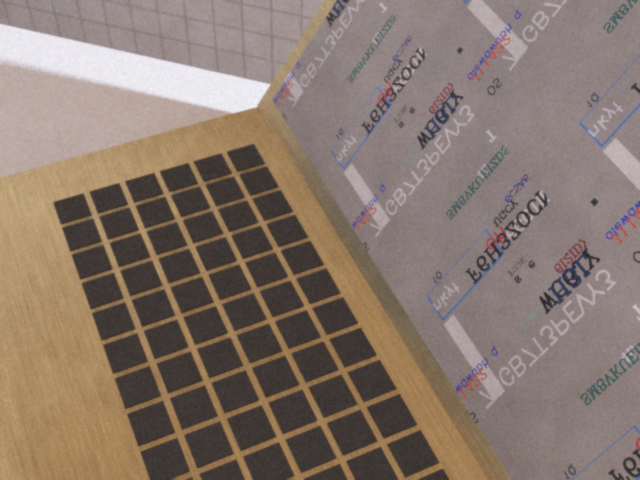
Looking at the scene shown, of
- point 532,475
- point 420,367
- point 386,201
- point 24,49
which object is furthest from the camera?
point 24,49

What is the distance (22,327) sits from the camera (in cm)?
39.4

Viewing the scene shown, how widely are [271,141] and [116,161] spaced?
8.5 cm

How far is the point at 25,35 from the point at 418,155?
29.4 cm

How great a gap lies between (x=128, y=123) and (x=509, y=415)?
0.280 meters

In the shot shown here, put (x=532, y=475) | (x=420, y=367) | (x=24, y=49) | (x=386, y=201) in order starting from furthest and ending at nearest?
(x=24, y=49) > (x=386, y=201) > (x=420, y=367) > (x=532, y=475)

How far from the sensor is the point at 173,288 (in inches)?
16.11

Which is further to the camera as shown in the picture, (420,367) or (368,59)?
(368,59)

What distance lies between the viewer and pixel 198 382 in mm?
378

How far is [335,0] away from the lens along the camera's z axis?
457mm

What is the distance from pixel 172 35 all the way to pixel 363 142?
1.689ft

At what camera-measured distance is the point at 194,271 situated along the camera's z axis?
0.416 m

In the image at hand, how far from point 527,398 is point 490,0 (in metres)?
0.173

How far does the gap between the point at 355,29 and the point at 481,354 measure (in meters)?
0.183

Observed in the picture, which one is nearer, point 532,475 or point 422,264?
point 532,475

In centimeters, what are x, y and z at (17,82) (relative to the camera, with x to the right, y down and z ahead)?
(-18.3, -9.5, 52.2)

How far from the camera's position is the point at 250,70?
2.915 feet

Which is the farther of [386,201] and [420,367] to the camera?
[386,201]

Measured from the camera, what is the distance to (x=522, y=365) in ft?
1.134

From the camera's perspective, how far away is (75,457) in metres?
0.353

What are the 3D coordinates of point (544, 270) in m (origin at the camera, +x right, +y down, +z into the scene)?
(0.089, 0.012, 0.343)

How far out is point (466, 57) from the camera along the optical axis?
386mm

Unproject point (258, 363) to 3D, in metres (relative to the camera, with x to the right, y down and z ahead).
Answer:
(-0.027, 0.055, 0.385)
